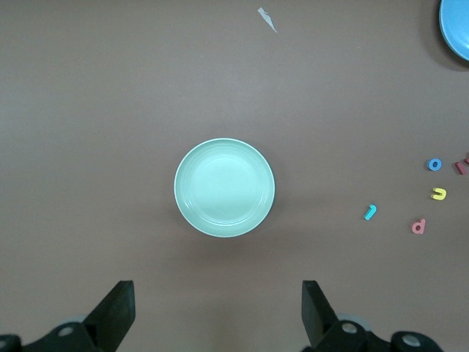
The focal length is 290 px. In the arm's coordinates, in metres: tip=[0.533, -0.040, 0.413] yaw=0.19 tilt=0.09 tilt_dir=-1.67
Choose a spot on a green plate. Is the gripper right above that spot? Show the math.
Green plate: at (223, 180)
Spot straight below the gripper: (236, 174)
Gap right in the picture ≈ -0.026 m
Gap up in the picture ≈ -0.010 m
Picture right, in the arm's axes = (cos(yaw), sin(yaw)) = (cos(0.19), sin(0.19)) = (0.982, 0.189)
Picture up, in the arm's axes = (-sin(yaw), cos(yaw)) = (-0.189, 0.982)
Move = gap right × picture right + gap up × picture up = -0.026 × (0.982, 0.189) + (-0.010) × (-0.189, 0.982) = (-0.024, -0.015) m
Goal = tip + move = (0.533, -0.040) + (-0.024, -0.015) = (0.509, -0.055) m
Distance to move = √((-0.024)² + (-0.015)²) = 0.028 m
Lined up (within 0.02 m)? 0.028 ≥ 0.02, so no
